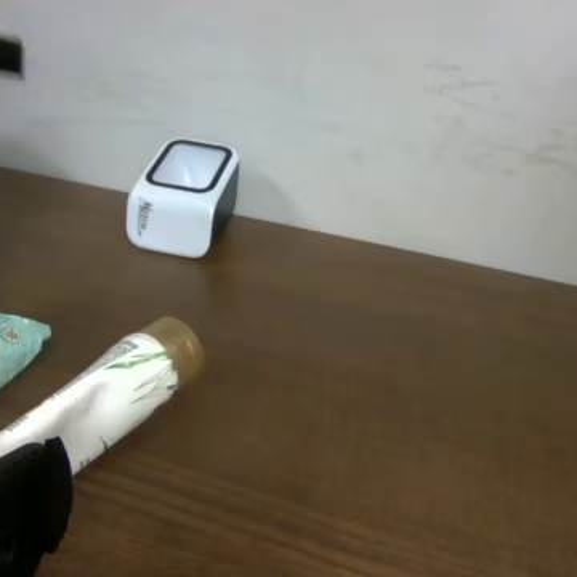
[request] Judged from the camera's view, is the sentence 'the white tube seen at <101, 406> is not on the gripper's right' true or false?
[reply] true
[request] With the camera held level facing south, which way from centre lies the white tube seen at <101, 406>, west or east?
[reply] east
